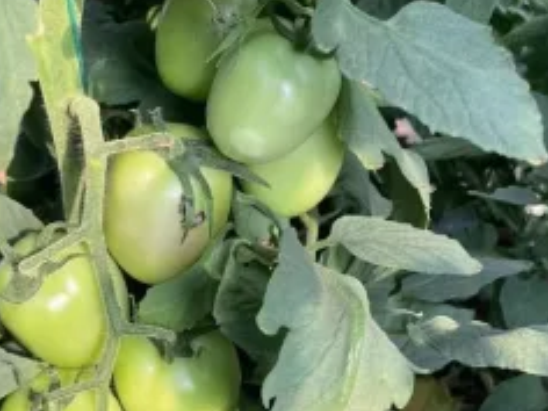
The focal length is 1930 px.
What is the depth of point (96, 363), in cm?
79.6
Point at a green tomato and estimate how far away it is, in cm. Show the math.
Pixel: (161, 212)
Endpoints: (138, 279), (189, 128)
Size in the image = √((189 − 138)² + (279 − 128)²) = 159 px
True size ≈ 6.1 cm
Distance from the camera = focal length × true size / size in the image = 1930 × 6.1 / 159 = 74.0 cm
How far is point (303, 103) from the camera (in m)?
0.69
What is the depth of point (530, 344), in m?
0.79
